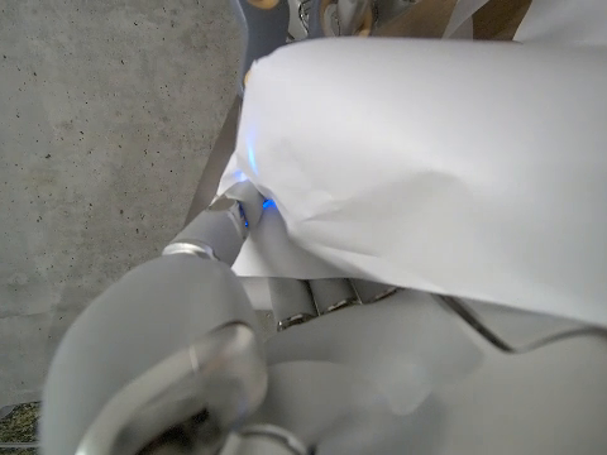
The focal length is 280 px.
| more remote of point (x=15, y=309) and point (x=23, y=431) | point (x=15, y=309) |
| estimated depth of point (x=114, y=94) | 66.2 cm |
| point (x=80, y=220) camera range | 70.1 cm |
